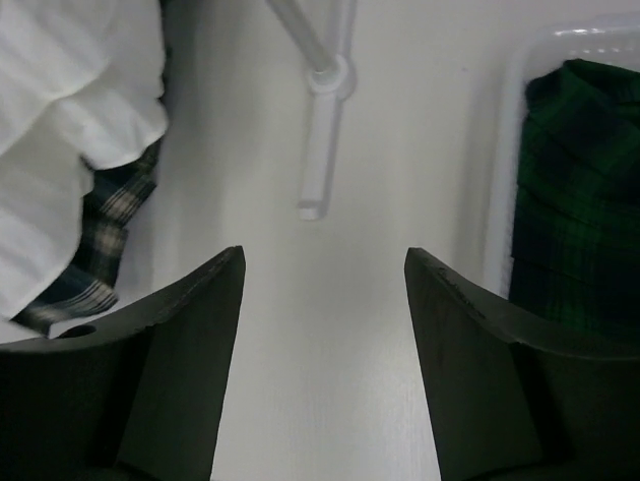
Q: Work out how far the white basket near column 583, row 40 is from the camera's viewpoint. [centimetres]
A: 32.9 cm.
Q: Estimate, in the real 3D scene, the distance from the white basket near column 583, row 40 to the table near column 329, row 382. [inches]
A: 16.4 in.
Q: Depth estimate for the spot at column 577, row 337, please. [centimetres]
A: 7.1 cm.
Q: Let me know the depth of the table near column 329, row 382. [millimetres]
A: 454 mm.
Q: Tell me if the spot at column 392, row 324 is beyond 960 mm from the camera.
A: No.
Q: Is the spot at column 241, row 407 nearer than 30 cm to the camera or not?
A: No.
